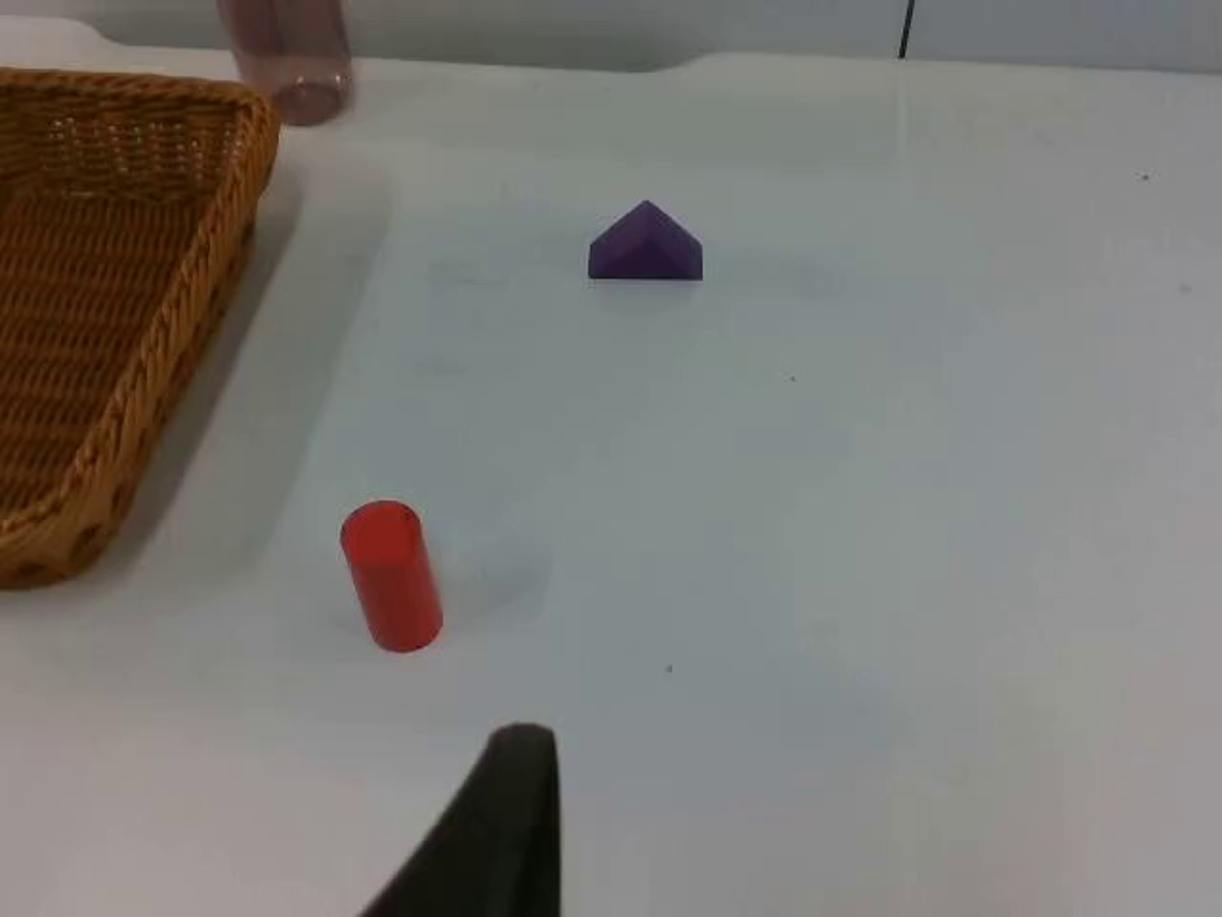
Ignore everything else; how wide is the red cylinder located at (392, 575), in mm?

28 mm.

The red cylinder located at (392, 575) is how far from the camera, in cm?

41 cm.

